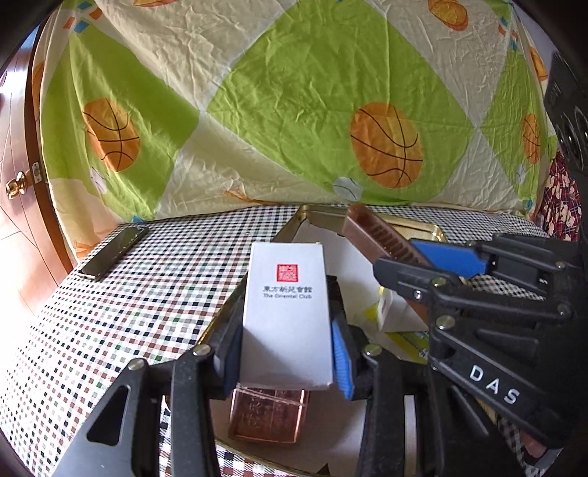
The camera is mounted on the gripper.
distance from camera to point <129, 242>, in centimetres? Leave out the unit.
32.6
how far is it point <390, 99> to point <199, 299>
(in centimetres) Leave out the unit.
41.6
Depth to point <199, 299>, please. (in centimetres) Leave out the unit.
22.8
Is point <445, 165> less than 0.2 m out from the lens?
no
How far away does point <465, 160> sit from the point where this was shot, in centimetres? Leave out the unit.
34.1
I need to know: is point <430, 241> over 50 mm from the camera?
yes
